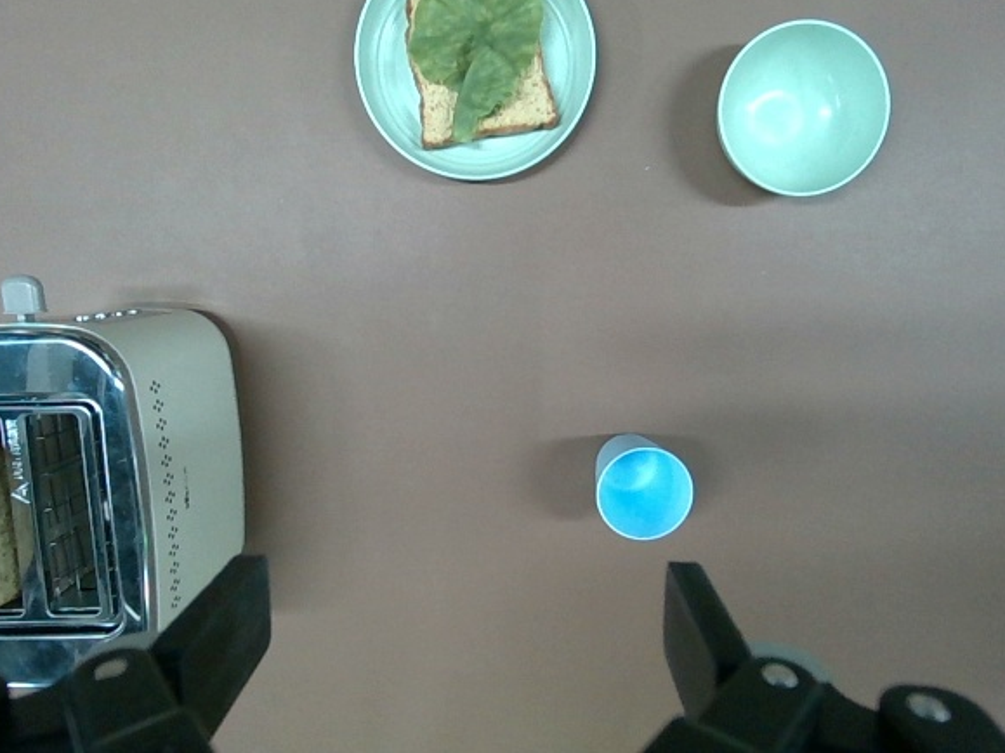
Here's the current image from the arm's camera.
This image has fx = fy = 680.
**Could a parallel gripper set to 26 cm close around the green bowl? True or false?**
true

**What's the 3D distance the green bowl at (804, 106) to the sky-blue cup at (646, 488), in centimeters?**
35.2 cm

